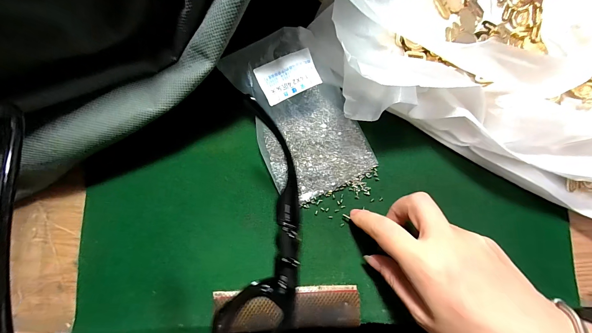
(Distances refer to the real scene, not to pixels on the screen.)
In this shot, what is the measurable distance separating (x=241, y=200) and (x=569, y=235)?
11.73 inches

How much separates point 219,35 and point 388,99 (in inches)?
5.15

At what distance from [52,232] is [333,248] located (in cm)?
22.8

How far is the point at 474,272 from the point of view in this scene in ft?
0.52

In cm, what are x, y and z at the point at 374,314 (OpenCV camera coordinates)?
(6.6, 12.4, 22.3)

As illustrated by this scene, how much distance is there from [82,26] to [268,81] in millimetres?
121

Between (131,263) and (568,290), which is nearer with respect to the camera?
(131,263)

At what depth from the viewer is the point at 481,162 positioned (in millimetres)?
241

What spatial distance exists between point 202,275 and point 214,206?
5.7 centimetres

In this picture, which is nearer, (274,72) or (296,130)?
(274,72)

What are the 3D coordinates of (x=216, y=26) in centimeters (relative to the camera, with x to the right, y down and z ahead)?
(-5.0, -8.8, 16.8)

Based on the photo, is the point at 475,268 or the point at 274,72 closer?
the point at 475,268

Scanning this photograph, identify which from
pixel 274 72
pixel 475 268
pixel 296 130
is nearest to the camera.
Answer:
pixel 475 268

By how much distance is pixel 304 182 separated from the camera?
22.8 centimetres

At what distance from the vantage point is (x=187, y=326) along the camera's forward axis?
0.21 metres

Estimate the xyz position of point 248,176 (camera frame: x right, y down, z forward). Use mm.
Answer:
(-41, 9, 231)

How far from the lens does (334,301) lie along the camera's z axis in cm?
22.1

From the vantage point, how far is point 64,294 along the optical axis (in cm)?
21.0

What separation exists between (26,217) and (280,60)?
23.6 cm

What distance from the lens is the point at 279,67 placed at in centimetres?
20.9

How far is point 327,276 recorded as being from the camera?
225 mm

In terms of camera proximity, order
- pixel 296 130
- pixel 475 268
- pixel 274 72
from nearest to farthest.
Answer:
pixel 475 268 < pixel 274 72 < pixel 296 130

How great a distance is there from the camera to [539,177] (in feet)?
0.77
